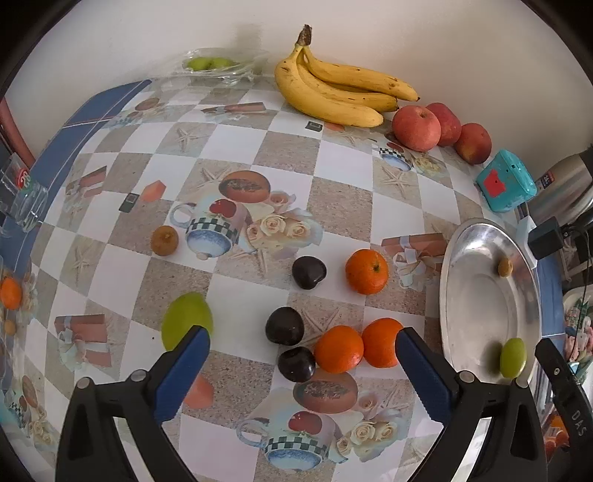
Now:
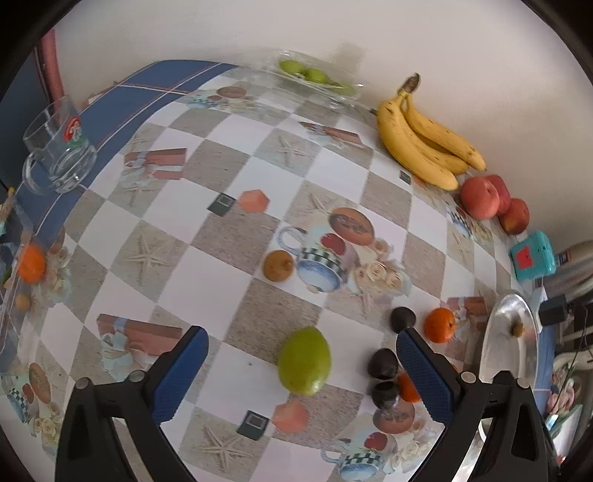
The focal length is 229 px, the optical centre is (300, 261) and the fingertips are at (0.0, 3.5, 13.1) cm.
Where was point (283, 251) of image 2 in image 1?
[166, 226]
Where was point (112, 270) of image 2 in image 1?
[60, 280]
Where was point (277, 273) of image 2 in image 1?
[158, 246]
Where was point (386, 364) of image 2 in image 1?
[284, 325]
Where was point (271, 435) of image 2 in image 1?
[181, 411]
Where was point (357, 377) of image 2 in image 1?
[261, 345]
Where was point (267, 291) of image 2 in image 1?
[162, 267]
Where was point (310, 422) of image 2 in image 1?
[216, 397]
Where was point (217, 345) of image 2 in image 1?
[127, 323]
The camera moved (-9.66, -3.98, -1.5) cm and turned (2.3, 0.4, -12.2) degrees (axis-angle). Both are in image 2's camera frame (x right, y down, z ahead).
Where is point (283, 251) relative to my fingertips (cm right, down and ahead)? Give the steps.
Same point in image 1: (166, 226)
Lens distortion: too large to triangulate
Depth ≈ 18.6 cm
Right of the camera = (x - centre x) · depth / focal length = (283 - 300) · 18.6 / 229 = -1.4 cm
Down from the camera = (y - centre y) · depth / focal length = (251 - 261) · 18.6 / 229 = -0.8 cm
From the fingertips = (right, down, depth) - fingertips = (-1.4, -0.8, 18.6) - (0.0, 3.5, 13.1) = (-1.4, -4.3, 5.5) cm
Between the fingers? no
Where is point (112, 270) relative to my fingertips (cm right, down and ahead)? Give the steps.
Same point in image 1: (60, 280)
Lens distortion: too large to triangulate
Depth ≈ 16.2 cm
Right of the camera ≈ -17.9 cm
Down from the camera ≈ 0.9 cm
From the fingertips = (right, down, depth) - fingertips = (-17.9, 0.9, 16.2) - (0.0, 3.5, 13.1) = (-17.9, -2.6, 3.1) cm
Between the fingers? no
